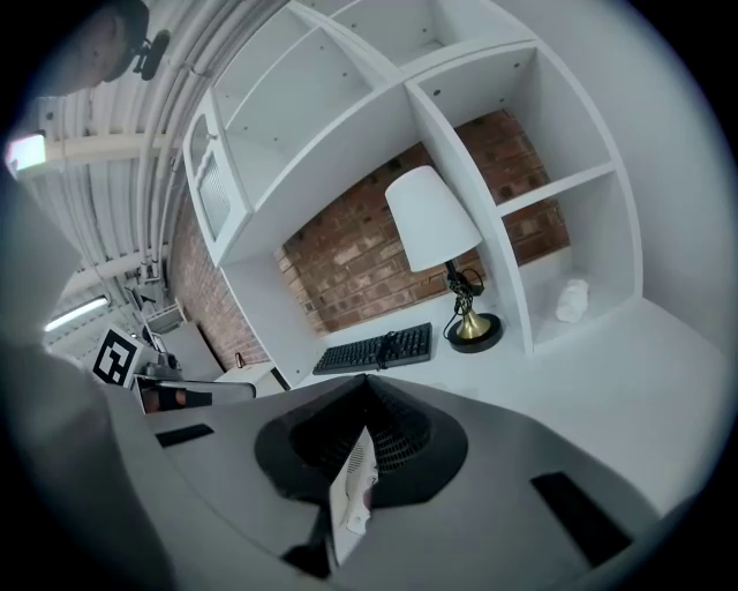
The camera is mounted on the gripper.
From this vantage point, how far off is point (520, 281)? Approx. 21.9 cm
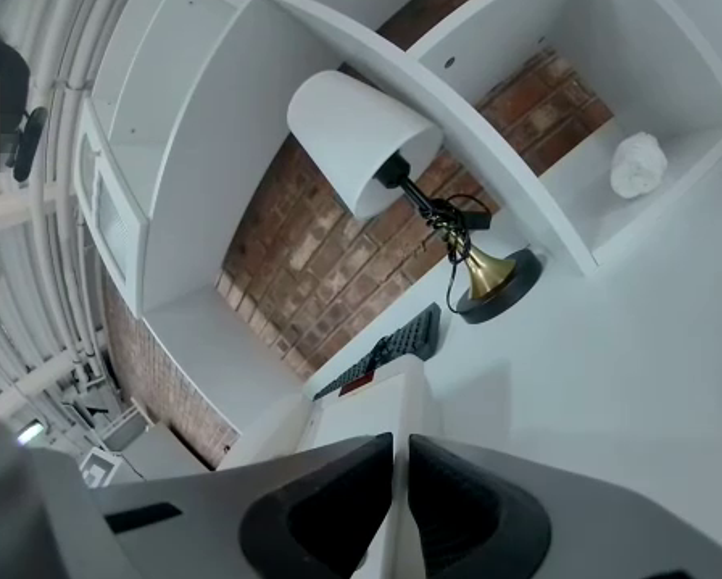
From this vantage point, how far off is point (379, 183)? Approx. 33.9 cm
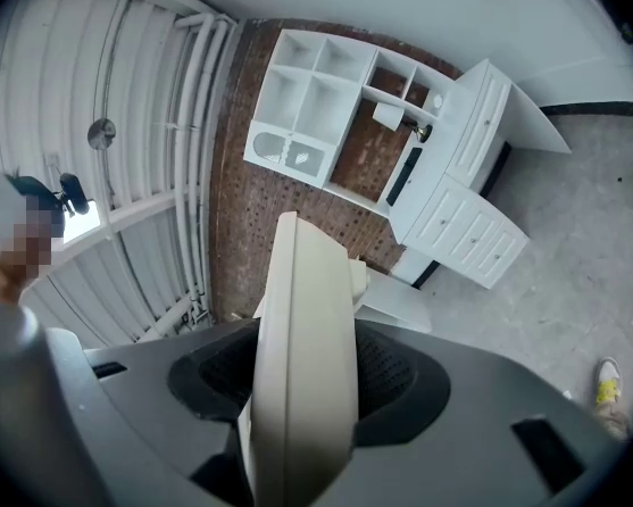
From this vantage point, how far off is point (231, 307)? Approx. 289.7 cm
